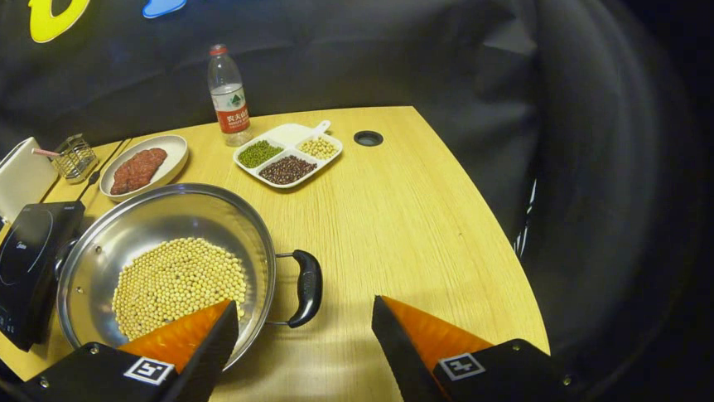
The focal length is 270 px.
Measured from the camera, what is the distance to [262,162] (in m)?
0.420

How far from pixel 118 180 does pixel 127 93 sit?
0.965 ft

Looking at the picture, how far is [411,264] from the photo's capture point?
291mm

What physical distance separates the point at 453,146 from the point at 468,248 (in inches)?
16.12

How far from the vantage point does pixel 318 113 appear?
0.576 meters

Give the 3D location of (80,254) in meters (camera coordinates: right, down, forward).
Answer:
(-0.336, 0.082, 0.187)

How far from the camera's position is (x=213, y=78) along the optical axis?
0.373 meters

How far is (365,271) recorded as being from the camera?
28.5 centimetres

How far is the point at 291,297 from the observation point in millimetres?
256

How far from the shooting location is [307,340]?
221mm

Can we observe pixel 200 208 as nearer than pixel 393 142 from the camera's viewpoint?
Yes

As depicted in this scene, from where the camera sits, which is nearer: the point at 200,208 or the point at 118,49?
the point at 200,208

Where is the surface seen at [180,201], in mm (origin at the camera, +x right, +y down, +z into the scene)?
(-218, 2, 278)

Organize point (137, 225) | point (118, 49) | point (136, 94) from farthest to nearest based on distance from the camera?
point (136, 94)
point (118, 49)
point (137, 225)

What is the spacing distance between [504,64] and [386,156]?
422 mm

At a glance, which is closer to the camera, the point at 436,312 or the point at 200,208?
the point at 436,312

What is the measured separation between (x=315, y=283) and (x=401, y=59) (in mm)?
552

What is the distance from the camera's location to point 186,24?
36.0cm

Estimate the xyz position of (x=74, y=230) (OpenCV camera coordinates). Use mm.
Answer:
(-460, 62, 248)

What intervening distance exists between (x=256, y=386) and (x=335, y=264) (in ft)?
0.569

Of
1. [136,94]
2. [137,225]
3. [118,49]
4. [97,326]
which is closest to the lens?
[97,326]

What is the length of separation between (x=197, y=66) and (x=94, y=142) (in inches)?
17.46

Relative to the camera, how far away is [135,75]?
1.312ft
